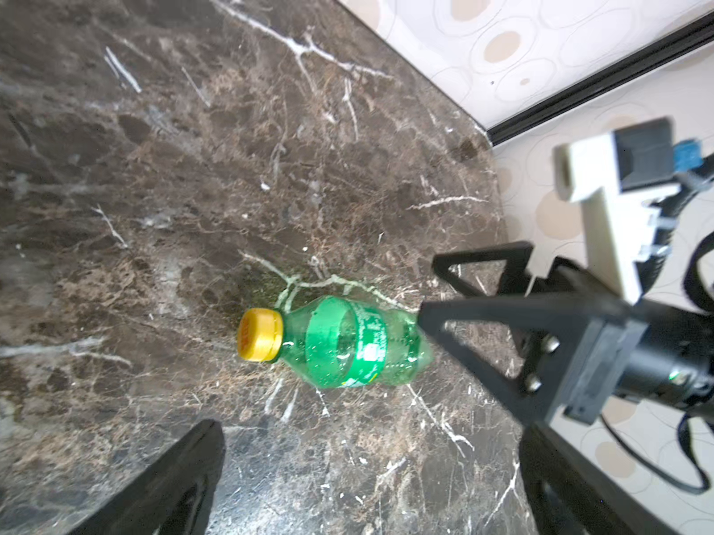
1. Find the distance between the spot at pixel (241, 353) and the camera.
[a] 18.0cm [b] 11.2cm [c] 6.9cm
[a] 18.0cm
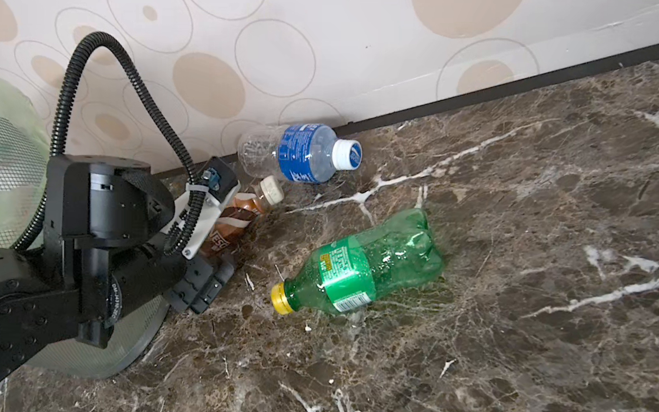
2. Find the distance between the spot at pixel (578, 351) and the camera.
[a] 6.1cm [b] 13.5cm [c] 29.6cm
[c] 29.6cm
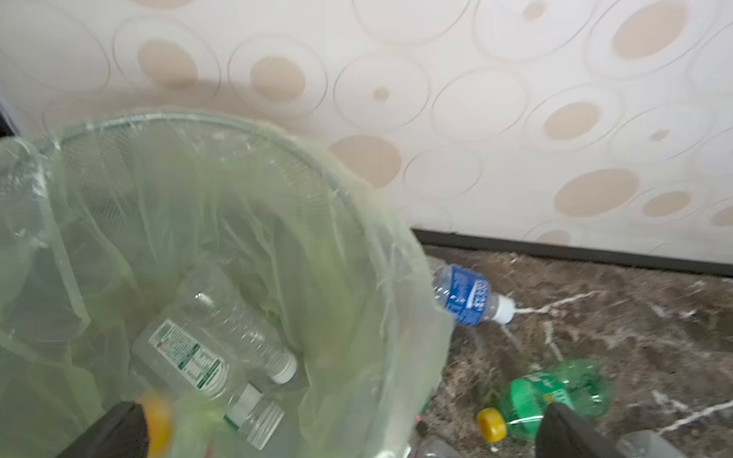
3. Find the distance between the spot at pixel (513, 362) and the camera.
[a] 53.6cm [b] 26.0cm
[a] 53.6cm
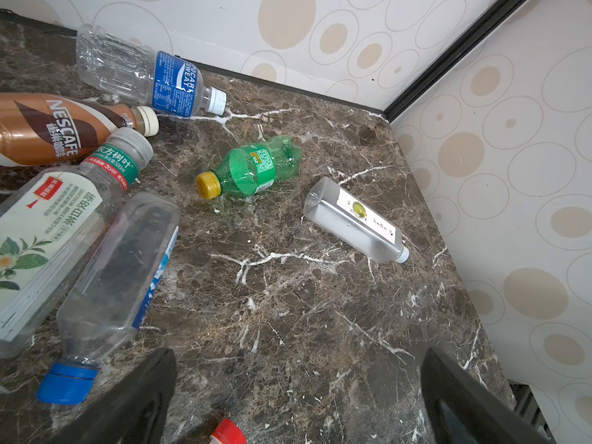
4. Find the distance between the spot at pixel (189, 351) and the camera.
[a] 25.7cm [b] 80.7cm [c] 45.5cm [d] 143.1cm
[a] 25.7cm
